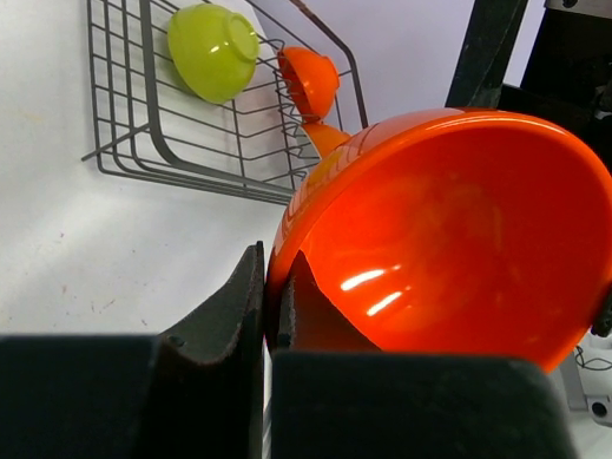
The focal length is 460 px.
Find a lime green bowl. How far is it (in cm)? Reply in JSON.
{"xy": [212, 41], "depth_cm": 47.3}
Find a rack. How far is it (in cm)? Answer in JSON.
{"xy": [244, 146], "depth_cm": 59.0}
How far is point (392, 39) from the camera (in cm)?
70.2
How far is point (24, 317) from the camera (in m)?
0.318
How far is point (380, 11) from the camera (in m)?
0.689
